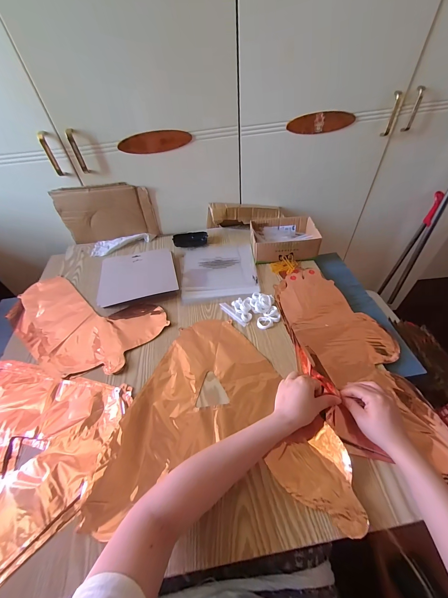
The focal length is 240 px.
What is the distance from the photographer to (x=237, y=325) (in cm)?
57.1

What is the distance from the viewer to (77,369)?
50.6 centimetres

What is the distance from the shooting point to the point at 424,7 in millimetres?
565

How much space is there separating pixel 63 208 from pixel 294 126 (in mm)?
728

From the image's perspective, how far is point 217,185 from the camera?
965 millimetres

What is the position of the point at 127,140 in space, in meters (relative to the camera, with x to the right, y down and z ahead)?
(-0.260, -0.428, 0.658)

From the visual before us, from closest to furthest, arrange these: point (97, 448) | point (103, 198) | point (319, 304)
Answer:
point (97, 448), point (319, 304), point (103, 198)

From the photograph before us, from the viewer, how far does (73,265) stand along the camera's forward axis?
0.765 m

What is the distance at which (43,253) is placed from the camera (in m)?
1.291

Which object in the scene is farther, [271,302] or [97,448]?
[271,302]

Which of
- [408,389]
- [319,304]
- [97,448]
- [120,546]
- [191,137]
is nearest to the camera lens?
[120,546]

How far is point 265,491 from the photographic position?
1.201 feet

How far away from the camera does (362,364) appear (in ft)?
1.560

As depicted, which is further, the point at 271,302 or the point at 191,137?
the point at 191,137

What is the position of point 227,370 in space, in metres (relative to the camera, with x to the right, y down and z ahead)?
(0.008, 0.145, 0.498)

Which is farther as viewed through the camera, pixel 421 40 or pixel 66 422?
pixel 421 40

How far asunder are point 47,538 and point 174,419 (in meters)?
0.225

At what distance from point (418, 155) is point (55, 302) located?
119.6cm

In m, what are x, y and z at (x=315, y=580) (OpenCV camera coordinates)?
(0.155, 0.477, 0.414)

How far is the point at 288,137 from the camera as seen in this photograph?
0.708 metres

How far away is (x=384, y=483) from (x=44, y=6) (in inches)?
47.02

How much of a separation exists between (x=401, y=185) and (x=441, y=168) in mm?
122

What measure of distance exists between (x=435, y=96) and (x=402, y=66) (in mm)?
158
